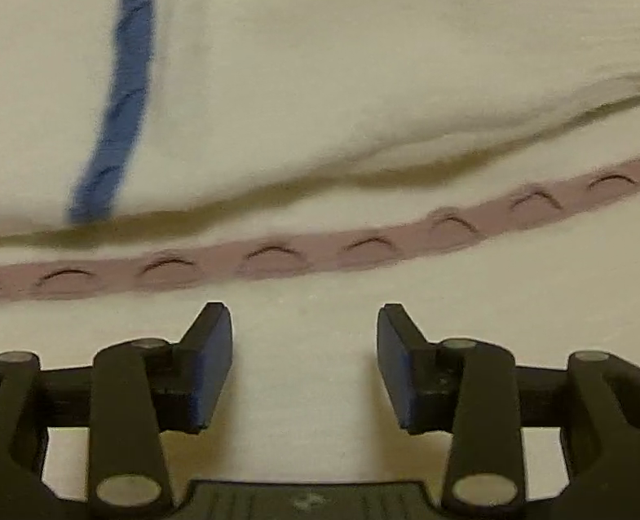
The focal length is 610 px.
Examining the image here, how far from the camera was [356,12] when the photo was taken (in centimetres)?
23.2

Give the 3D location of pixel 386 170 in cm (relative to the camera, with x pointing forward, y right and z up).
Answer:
(22.1, 2.4, 3.3)

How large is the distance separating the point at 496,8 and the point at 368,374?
158 mm

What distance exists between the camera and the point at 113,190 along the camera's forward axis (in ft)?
0.655

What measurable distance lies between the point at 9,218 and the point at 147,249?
5.2 centimetres

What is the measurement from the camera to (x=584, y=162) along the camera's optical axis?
0.735ft

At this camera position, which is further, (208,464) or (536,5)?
(536,5)

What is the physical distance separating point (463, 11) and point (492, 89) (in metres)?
0.037

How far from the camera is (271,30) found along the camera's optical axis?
227 millimetres

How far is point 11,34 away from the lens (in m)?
0.213

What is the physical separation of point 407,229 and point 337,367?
0.182 ft

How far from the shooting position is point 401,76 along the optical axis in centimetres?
22.6

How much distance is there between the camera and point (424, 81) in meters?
0.225

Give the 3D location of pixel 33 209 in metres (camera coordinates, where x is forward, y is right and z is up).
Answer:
(0.196, -0.101, 0.016)

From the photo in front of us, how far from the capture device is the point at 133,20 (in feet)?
0.722

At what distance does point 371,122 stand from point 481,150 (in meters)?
0.044

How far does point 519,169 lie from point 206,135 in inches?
4.68

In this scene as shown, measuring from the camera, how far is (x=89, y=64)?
215 millimetres

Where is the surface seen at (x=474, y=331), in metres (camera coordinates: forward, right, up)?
(0.205, 0.053, -0.026)
